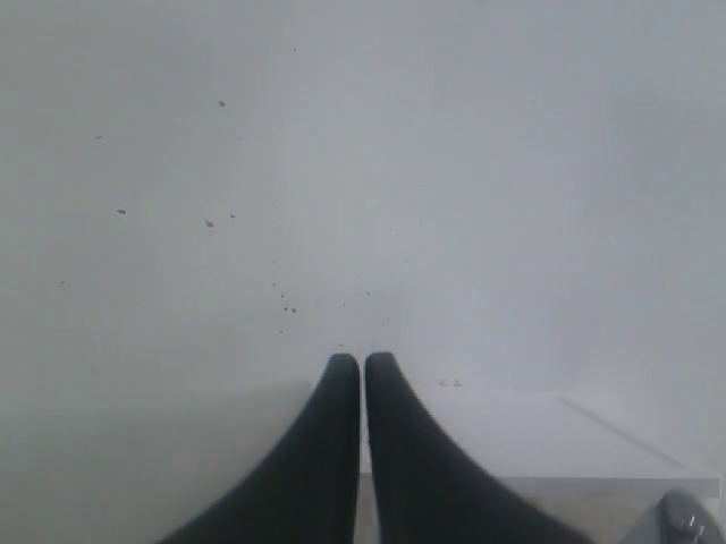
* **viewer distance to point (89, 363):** 593 mm
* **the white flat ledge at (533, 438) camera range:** 545 mm
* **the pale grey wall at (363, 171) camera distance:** 614 mm
